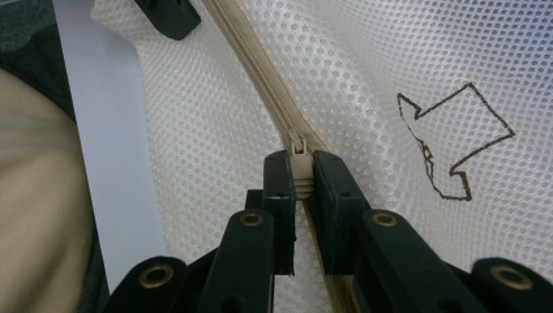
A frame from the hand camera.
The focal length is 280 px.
Measured from the camera, pixel <328, 29> is 0.120 m away.
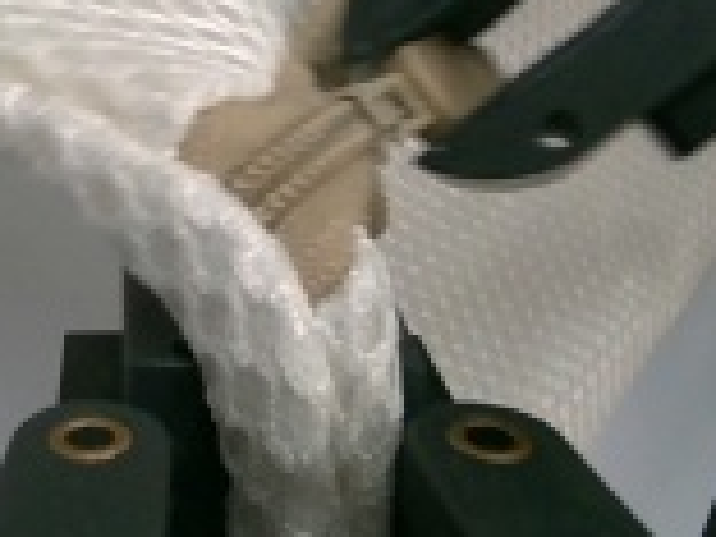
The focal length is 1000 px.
Measured from the camera, pixel <383, 89> is 0.087 m away.
